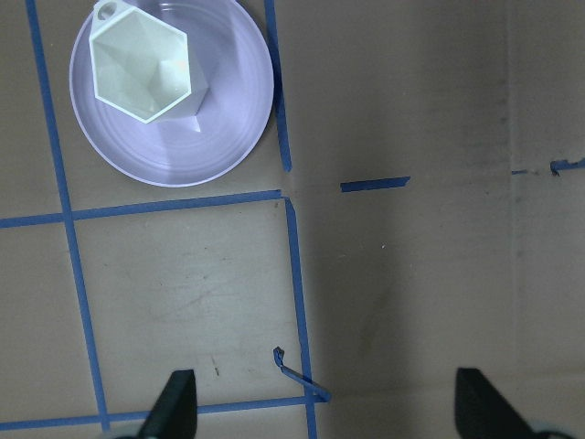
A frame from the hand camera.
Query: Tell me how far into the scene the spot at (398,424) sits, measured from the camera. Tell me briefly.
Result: Roughly 49.4 centimeters.
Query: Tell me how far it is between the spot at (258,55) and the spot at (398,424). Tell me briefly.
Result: Roughly 43.7 centimeters in a straight line.
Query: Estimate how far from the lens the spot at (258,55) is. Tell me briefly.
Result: 41.1 centimeters or so.
